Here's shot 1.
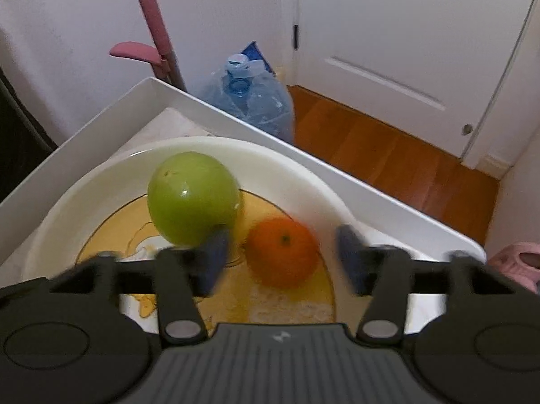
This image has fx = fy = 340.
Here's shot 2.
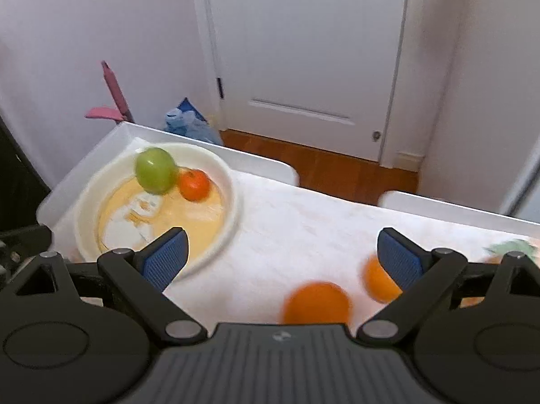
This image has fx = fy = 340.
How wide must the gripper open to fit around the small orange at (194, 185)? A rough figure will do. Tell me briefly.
Width-wise, the small orange at (194, 185) comes in at 0.04 m.
